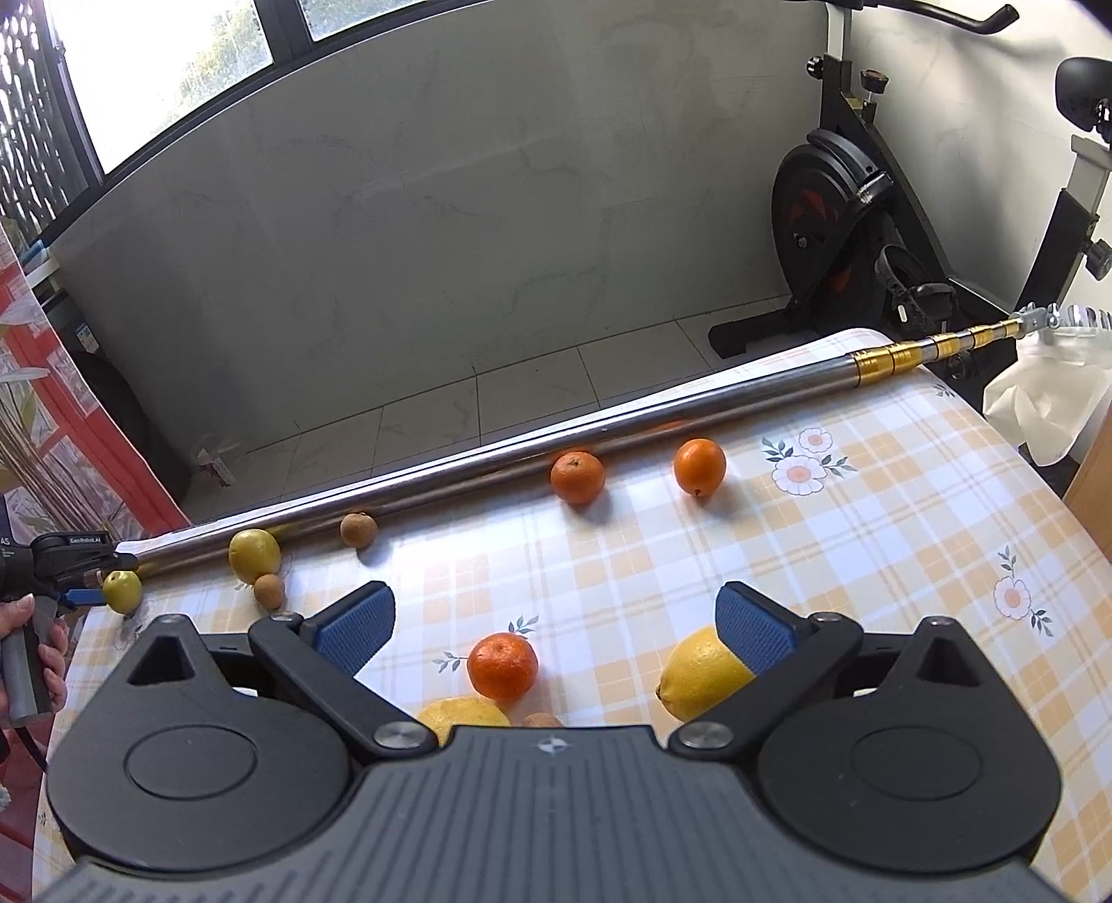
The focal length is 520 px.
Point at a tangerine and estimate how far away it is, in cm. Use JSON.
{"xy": [501, 665], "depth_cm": 25.5}
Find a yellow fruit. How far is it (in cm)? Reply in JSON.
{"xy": [256, 554], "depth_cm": 35.9}
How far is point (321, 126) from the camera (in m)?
0.94
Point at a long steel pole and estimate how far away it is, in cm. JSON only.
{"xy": [487, 469], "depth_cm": 38.9}
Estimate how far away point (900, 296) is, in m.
0.56
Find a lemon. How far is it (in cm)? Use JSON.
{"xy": [695, 677], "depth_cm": 20.9}
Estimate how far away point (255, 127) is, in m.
0.90
